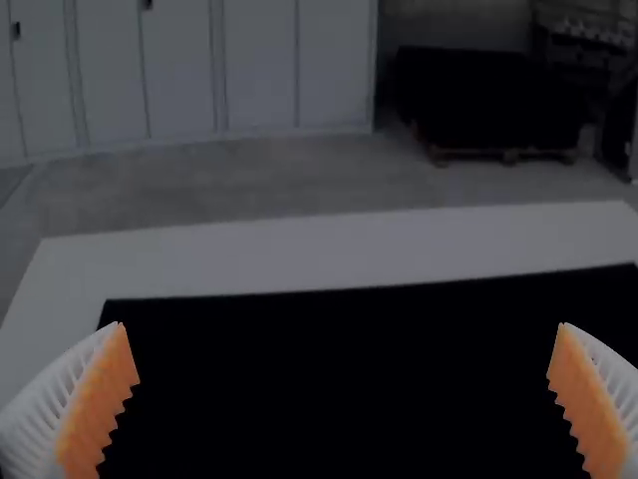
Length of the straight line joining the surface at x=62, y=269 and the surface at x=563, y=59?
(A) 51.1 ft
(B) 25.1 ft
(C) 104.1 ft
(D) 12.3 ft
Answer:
(D) 12.3 ft
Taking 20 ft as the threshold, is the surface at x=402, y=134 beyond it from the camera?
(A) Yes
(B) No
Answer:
(B) No
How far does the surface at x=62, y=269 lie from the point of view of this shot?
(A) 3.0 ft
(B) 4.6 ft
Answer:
(A) 3.0 ft
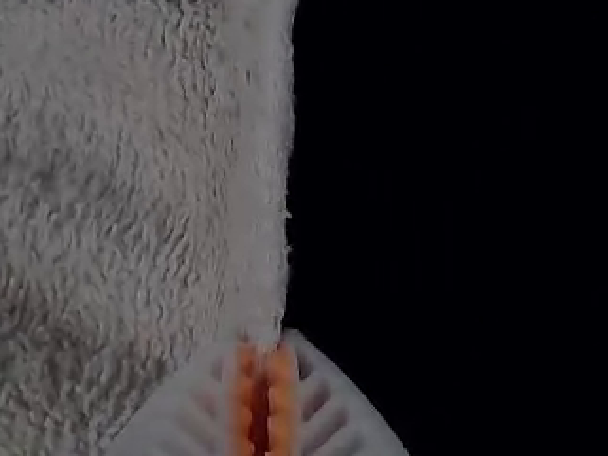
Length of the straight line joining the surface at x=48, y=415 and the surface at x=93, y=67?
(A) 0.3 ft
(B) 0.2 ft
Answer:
(B) 0.2 ft
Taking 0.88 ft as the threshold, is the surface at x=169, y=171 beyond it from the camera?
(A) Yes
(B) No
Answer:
(B) No
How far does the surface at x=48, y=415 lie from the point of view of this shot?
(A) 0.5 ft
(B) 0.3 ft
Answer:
(A) 0.5 ft
